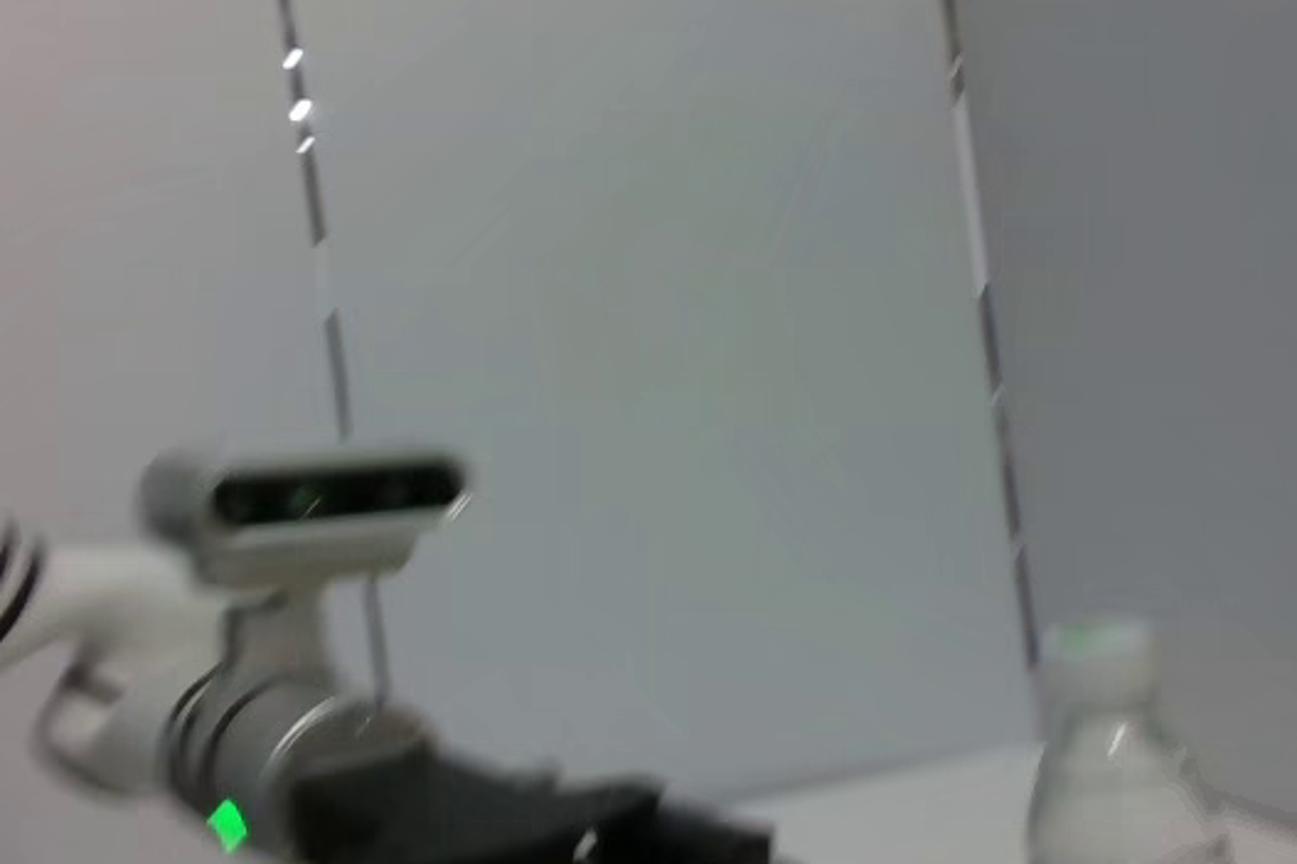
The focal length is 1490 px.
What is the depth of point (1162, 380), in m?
0.798
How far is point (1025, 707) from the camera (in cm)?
96.2
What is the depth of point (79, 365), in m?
0.817
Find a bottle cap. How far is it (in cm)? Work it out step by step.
Location: (1096, 663)
Edge pixels: (1042, 662), (1157, 662)
Size in the image = 1157 − 1042 = 115 px
Physical size ≈ 3.3 cm
Distance = focal length × physical size ÷ size in the image = 1490 × 3.3 ÷ 115 = 42.8 cm
